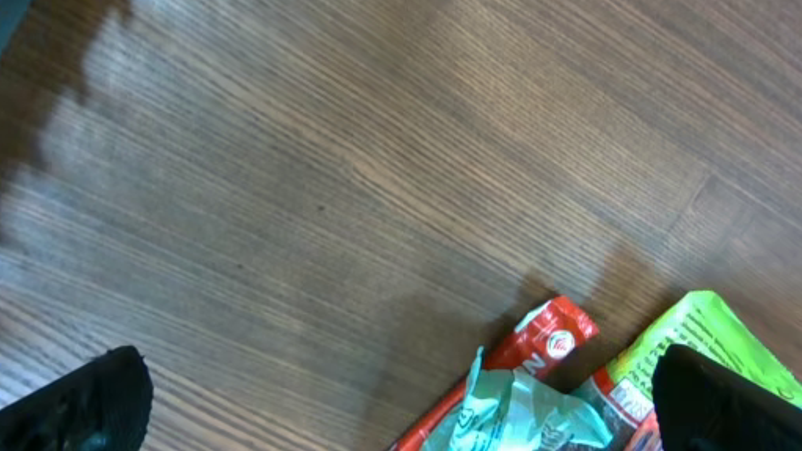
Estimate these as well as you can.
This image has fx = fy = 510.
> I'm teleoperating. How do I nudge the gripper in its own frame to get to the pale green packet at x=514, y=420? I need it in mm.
47 mm right, 109 mm down and 81 mm forward in the gripper frame.
